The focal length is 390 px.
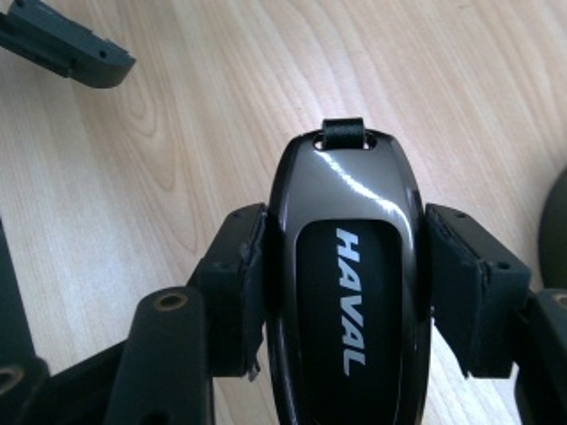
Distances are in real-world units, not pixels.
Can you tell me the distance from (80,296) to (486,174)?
238 mm

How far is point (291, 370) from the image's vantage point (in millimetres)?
87

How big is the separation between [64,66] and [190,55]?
0.099 metres

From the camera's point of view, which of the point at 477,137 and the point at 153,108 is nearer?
the point at 477,137

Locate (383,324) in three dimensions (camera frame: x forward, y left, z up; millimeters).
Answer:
(84, -22, -25)

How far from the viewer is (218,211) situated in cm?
22.3

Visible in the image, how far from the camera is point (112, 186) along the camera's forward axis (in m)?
0.234

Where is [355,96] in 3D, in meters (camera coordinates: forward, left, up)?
(0.227, -0.043, 0.069)

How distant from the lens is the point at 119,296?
22.0cm

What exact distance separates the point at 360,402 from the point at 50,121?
0.813ft

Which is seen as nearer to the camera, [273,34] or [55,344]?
[55,344]

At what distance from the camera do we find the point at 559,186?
196 millimetres

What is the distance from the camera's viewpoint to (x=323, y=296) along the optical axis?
8.5 cm

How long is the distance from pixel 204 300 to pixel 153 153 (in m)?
0.184

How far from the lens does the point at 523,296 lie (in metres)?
0.065

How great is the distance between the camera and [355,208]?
0.087 metres

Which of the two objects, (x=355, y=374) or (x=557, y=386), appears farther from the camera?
(x=355, y=374)
